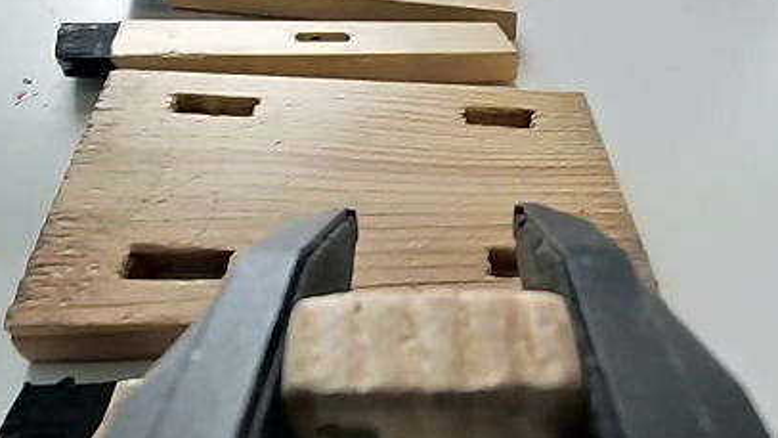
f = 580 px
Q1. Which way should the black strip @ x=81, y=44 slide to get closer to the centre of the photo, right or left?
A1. right

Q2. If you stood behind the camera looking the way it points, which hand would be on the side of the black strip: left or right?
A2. left

